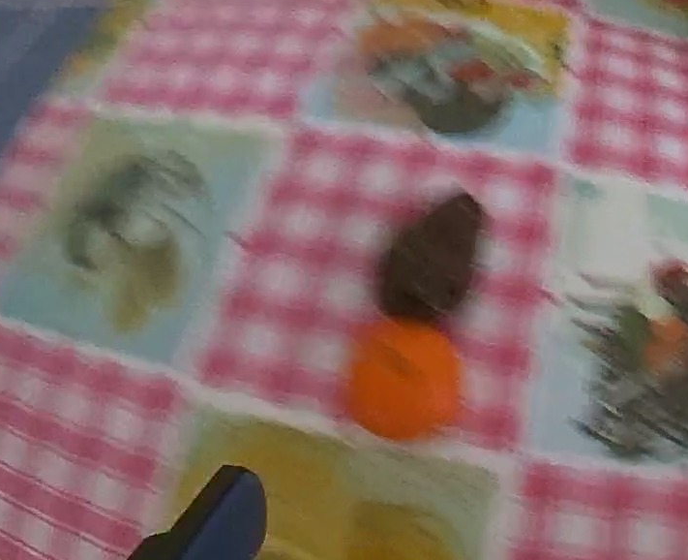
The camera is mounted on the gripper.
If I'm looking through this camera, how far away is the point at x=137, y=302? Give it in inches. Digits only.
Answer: 9.4
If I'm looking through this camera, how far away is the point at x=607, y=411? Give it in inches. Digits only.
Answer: 7.5
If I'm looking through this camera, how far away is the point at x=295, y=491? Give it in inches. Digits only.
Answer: 7.6
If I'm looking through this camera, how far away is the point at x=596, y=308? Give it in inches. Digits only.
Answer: 8.3
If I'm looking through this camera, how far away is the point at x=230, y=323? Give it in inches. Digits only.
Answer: 9.0
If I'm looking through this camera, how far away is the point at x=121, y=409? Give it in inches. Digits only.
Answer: 8.5
